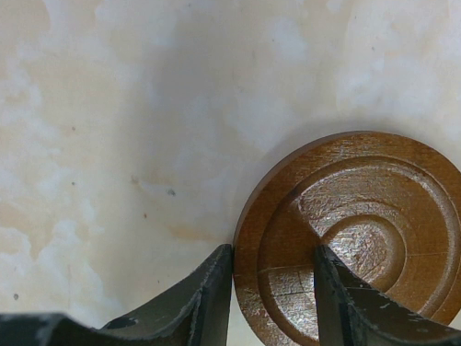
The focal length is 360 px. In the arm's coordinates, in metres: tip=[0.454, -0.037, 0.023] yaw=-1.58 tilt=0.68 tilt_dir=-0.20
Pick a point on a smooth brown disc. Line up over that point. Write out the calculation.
Smooth brown disc: at (375, 195)
Spot straight below the gripper: (273, 253)
Gap right in the picture ~ 0.042 m
Gap up in the picture ~ 0.024 m
Picture right, in the arm's axes = (cos(yaw), sin(yaw)) = (cos(-1.58), sin(-1.58)) = (-0.009, -1.000)
Picture up, in the arm's axes = (-sin(yaw), cos(yaw)) = (1.000, -0.009)
Move = gap right * picture right + gap up * picture up = 0.042 * (-0.009, -1.000) + 0.024 * (1.000, -0.009) = (0.024, -0.042) m
Goal = tip + move = (0.454, -0.037) + (0.024, -0.042) = (0.478, -0.079) m
Length of the move = sqrt(0.024**2 + (-0.042)**2) = 0.048 m
Lined up before moving (within 0.02 m)? 0.048 >= 0.02, so no
